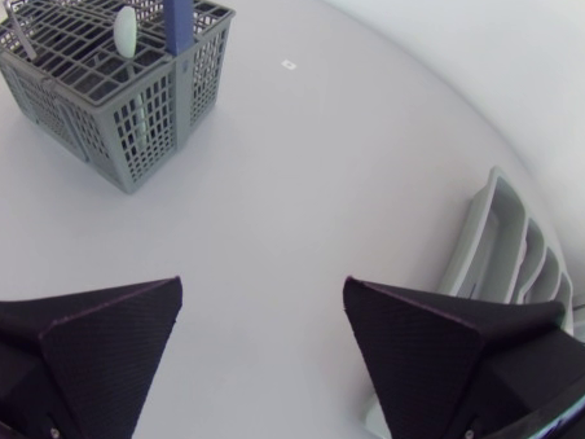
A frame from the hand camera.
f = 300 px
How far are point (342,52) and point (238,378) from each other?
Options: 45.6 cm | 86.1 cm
45.6 cm

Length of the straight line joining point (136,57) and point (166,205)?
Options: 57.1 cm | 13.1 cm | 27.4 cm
13.1 cm

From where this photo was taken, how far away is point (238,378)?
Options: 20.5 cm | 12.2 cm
20.5 cm

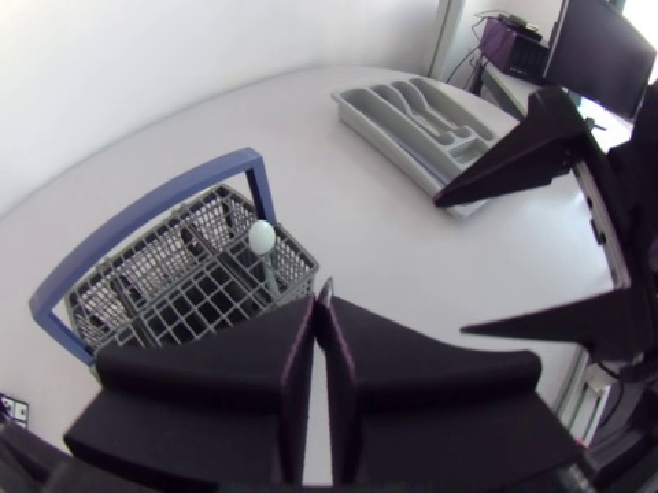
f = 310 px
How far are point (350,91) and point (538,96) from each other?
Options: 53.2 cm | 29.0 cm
53.2 cm

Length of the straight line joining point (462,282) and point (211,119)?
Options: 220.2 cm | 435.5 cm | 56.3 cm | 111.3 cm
56.3 cm

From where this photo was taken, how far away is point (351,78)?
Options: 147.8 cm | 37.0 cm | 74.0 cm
74.0 cm

